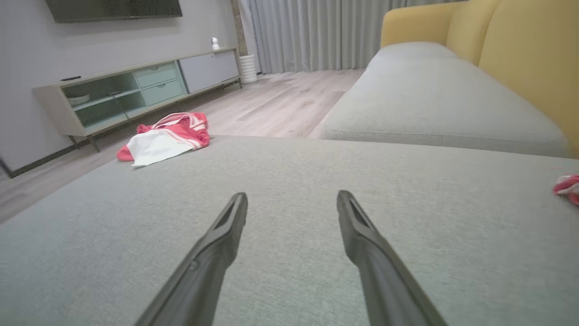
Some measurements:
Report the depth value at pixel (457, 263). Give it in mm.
184 mm
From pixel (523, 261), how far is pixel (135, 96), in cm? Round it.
241 cm
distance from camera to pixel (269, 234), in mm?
237 mm
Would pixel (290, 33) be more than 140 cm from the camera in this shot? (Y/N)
Y
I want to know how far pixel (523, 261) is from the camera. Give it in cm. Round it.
18 cm
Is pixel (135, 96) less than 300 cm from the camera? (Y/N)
Y
